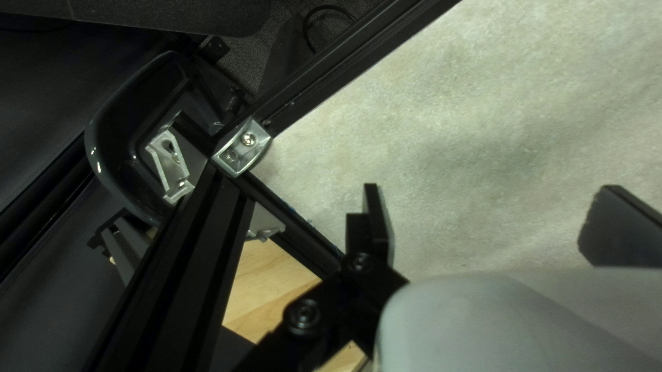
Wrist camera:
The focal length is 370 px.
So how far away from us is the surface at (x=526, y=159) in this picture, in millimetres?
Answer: about 244 mm
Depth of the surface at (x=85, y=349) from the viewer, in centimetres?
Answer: about 44.3 cm
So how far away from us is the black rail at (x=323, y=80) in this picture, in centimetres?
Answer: about 21.0 cm
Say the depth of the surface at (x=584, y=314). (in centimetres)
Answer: about 7.0 cm
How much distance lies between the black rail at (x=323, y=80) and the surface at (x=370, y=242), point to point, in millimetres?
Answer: about 125 mm
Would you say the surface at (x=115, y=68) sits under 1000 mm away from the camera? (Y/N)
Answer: Y
